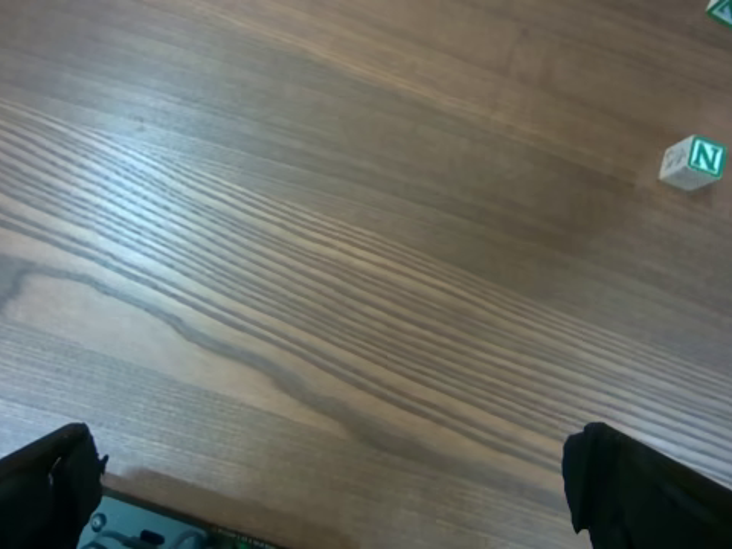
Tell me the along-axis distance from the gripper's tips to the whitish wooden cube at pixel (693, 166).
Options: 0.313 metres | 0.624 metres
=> 0.313 metres
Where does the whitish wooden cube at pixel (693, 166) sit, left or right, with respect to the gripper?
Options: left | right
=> right
